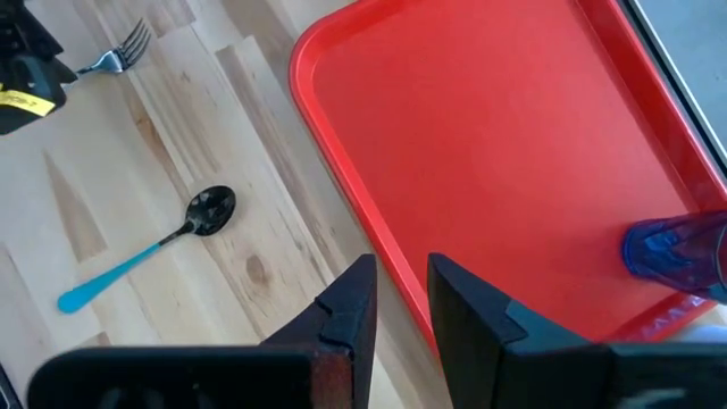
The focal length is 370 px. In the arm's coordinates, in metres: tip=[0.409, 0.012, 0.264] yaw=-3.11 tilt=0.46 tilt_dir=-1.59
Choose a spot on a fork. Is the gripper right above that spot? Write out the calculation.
Fork: pixel (119, 58)
Spot straight below the gripper: (373, 249)
Gap right in the image ≈ -0.263 m
Gap up in the image ≈ 0.196 m
Image right, in the arm's axes = (cos(yaw), sin(yaw)) = (cos(-3.11), sin(-3.11)) = (-1.000, -0.032)
Image up, in the arm's axes = (-sin(yaw), cos(yaw)) = (0.032, -1.000)
Move = gap right * image right + gap up * image up = -0.263 * (-1.000, -0.032) + 0.196 * (0.032, -1.000) = (0.269, -0.188) m
Goal = tip + move = (0.409, 0.012) + (0.269, -0.188) = (0.678, -0.176) m
Length of the move = sqrt(0.269^2 + (-0.188)^2) = 0.328 m
Lined up (within 0.02 m)? 0.328 >= 0.02, so no
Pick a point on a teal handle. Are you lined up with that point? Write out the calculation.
Teal handle: pixel (72, 301)
Spot straight below the gripper: (373, 249)
Gap right in the image ≈ -0.297 m
Gap up in the image ≈ -0.051 m
Image right, in the arm's axes = (cos(yaw), sin(yaw)) = (cos(-3.11), sin(-3.11)) = (-1.000, -0.032)
Image up, in the arm's axes = (-sin(yaw), cos(yaw)) = (0.032, -1.000)
Move = gap right * image right + gap up * image up = -0.297 * (-1.000, -0.032) + (-0.051) * (0.032, -1.000) = (0.295, 0.061) m
Goal = tip + move = (0.409, 0.012) + (0.295, 0.061) = (0.704, 0.073) m
Length of the move = sqrt(0.295^2 + 0.061^2) = 0.301 m
Lined up (within 0.02 m)? 0.301 >= 0.02, so no
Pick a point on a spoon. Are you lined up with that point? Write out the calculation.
Spoon: pixel (210, 209)
Spot straight below the gripper: (373, 249)
Gap right in the image ≈ -0.157 m
Gap up in the image ≈ 0.039 m
Image right, in the arm's axes = (cos(yaw), sin(yaw)) = (cos(-3.11), sin(-3.11)) = (-1.000, -0.032)
Image up, in the arm's axes = (-sin(yaw), cos(yaw)) = (0.032, -1.000)
Move = gap right * image right + gap up * image up = -0.157 * (-1.000, -0.032) + 0.039 * (0.032, -1.000) = (0.158, -0.034) m
Goal = tip + move = (0.409, 0.012) + (0.158, -0.034) = (0.567, -0.022) m
Length of the move = sqrt(0.158^2 + (-0.034)^2) = 0.162 m
Lined up (within 0.02 m)? 0.162 >= 0.02, so no
